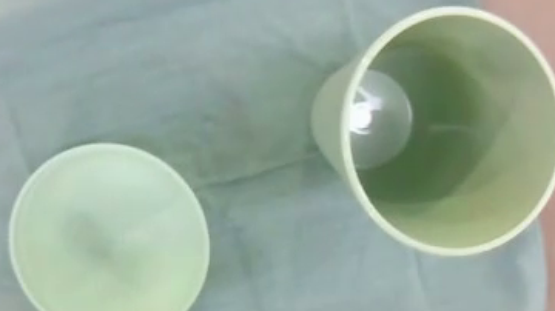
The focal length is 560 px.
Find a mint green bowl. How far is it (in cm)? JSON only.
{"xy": [108, 242], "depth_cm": 33.0}
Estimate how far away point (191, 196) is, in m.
0.312
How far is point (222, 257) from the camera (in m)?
0.355
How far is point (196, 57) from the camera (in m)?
0.336
